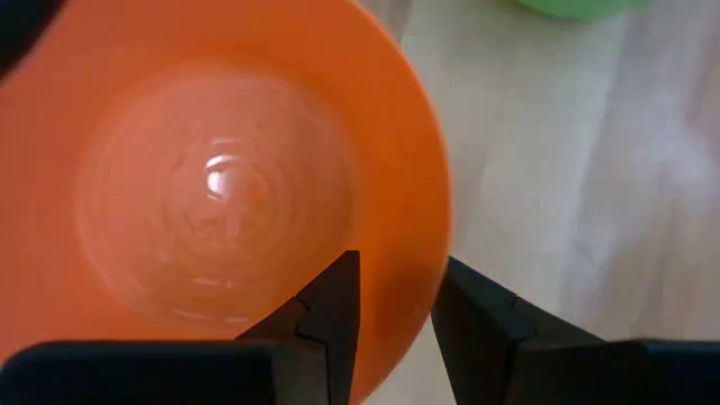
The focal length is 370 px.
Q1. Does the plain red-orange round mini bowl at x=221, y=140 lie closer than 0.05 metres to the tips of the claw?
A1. No

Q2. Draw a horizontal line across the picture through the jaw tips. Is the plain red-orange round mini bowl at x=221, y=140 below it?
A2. No

